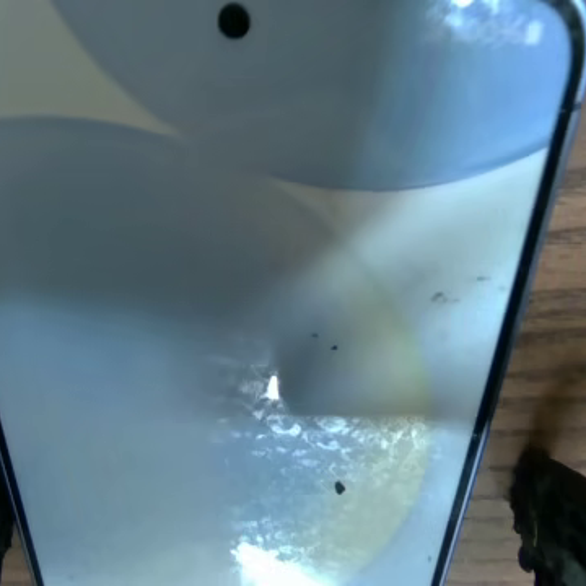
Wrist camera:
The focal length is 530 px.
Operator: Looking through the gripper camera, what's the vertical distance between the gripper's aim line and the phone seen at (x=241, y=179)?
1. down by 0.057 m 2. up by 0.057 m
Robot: 2
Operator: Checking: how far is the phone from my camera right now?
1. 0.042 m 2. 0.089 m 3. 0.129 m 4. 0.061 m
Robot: 4
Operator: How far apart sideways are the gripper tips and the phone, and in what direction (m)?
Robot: left by 0.002 m
